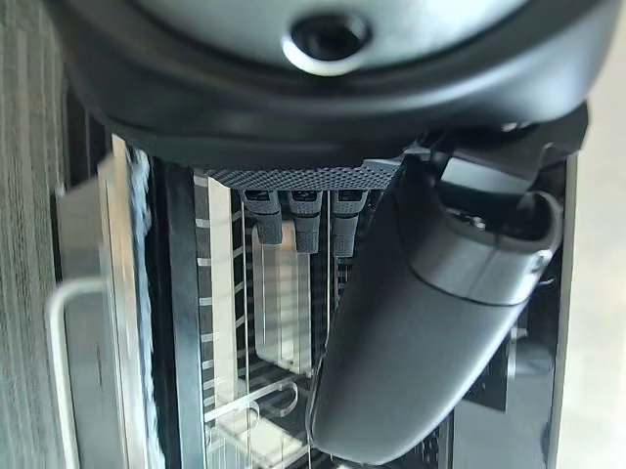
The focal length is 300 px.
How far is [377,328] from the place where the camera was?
71 millimetres

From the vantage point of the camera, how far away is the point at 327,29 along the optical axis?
0.045 meters

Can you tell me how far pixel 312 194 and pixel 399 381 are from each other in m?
0.096

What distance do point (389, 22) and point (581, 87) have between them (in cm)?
3.5

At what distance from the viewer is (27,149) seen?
0.507 m

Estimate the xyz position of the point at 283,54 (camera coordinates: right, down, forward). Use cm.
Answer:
(-0.7, -3.0, 4.7)

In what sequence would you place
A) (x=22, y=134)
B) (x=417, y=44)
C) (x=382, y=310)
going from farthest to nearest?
1. (x=22, y=134)
2. (x=382, y=310)
3. (x=417, y=44)

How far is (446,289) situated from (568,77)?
4.1 centimetres

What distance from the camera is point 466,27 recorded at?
4.3 cm

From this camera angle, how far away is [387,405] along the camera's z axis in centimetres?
7.7

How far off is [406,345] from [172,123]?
67 millimetres

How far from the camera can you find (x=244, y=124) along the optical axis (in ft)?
0.180

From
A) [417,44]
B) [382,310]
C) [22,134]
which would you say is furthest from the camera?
[22,134]

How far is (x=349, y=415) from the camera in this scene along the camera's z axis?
8.2 cm

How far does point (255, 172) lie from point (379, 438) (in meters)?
0.087

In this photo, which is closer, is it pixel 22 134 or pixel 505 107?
pixel 505 107

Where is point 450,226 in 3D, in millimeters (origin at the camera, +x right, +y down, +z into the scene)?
(23, -4, 56)

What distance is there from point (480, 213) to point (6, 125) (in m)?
0.733

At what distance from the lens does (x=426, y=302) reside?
0.064 metres

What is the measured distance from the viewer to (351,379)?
0.257 feet

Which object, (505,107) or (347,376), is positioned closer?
(505,107)

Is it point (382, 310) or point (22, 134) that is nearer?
point (382, 310)

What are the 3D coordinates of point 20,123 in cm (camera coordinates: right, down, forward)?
(-52.2, -21.0, 49.7)
